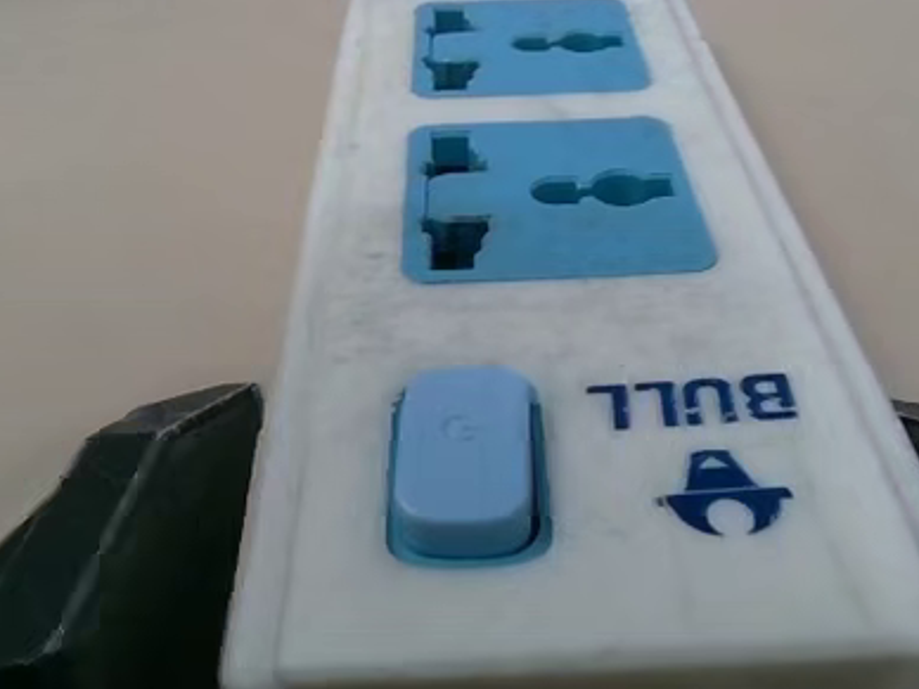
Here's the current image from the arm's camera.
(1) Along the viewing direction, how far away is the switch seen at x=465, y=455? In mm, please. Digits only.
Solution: 70
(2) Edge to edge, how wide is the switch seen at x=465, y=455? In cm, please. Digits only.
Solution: 1.0
